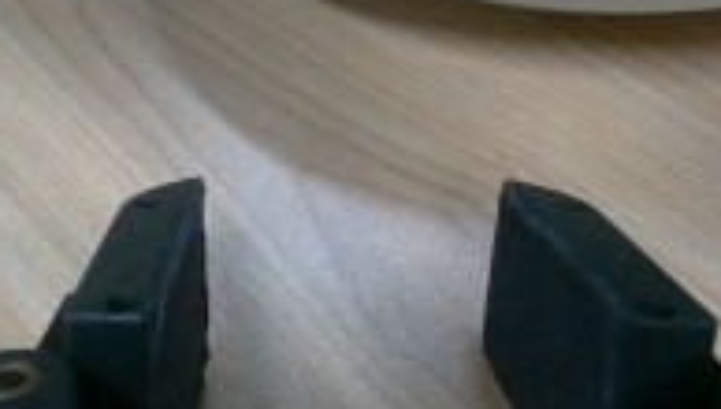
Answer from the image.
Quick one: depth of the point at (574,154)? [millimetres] 135 millimetres
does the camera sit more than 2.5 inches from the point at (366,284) yes
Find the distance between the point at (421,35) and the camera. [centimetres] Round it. 15 centimetres
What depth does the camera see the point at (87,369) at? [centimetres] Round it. 7 centimetres
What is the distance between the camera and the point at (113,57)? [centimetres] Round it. 14 centimetres
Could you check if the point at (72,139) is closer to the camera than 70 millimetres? no
